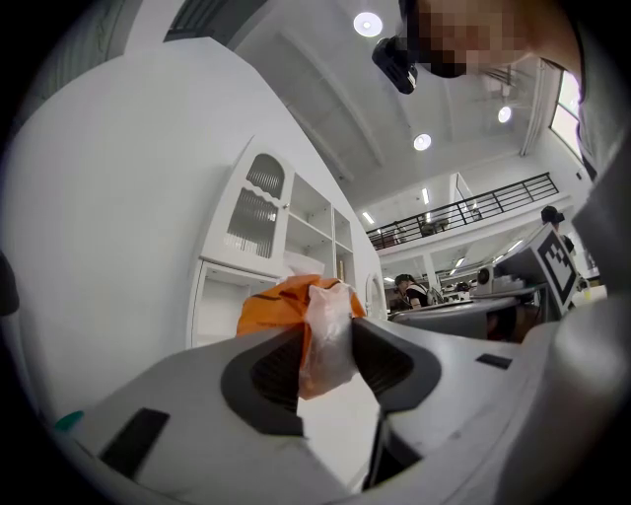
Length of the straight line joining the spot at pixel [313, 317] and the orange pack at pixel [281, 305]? They're about 0.1 ft apart.
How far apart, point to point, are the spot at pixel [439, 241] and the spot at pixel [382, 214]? Roughly 6.9 ft.
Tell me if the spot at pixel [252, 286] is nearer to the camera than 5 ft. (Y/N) Y
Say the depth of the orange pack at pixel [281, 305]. Approximately 0.4 ft.
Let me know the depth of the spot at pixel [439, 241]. I'd say 10.1 ft.
